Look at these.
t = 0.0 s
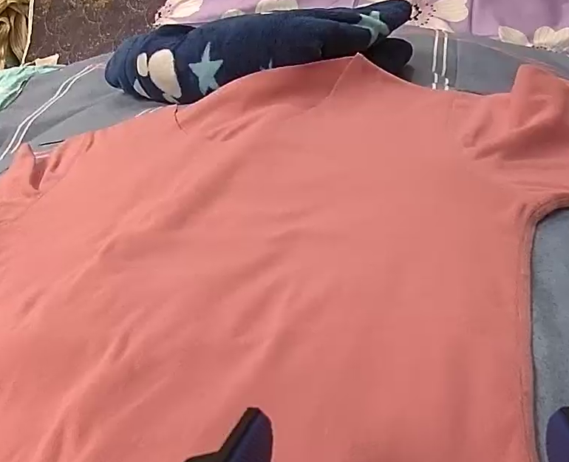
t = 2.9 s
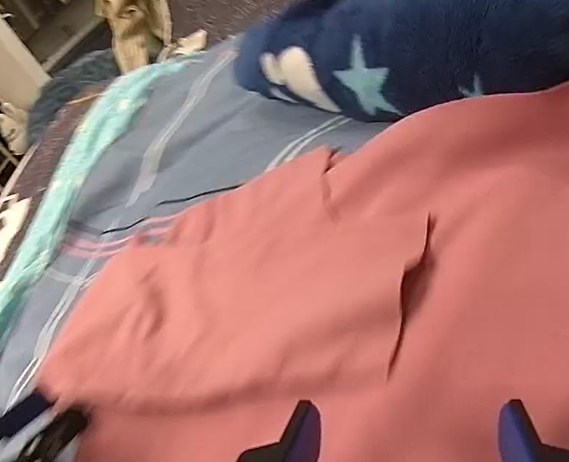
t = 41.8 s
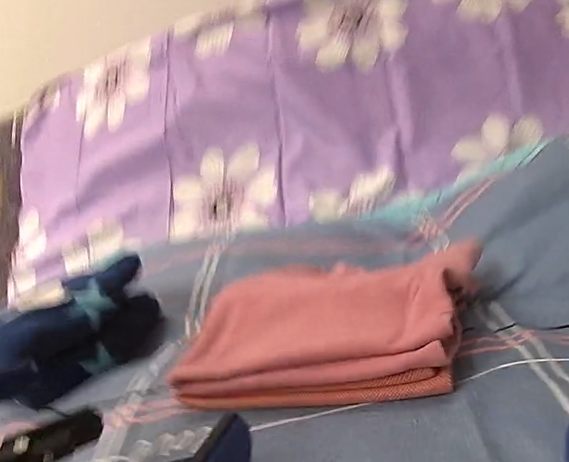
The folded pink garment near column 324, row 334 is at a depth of 0.306 meters.
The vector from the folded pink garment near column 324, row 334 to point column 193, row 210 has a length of 0.681 meters.
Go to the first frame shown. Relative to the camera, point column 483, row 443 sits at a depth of 0.140 meters.
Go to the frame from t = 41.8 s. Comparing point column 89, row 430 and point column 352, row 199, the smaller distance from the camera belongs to point column 89, row 430.
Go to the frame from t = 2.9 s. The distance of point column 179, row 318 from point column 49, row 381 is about 0.136 meters.
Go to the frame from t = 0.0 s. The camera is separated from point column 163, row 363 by 0.196 meters.
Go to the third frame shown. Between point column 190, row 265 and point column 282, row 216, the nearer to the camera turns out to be point column 190, row 265.
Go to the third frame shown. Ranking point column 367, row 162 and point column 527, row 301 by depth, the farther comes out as point column 367, row 162.
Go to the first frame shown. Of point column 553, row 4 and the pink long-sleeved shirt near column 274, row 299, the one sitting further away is point column 553, row 4.
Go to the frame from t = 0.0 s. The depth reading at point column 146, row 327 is 0.215 meters.
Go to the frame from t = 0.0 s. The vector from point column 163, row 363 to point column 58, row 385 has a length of 0.060 meters.
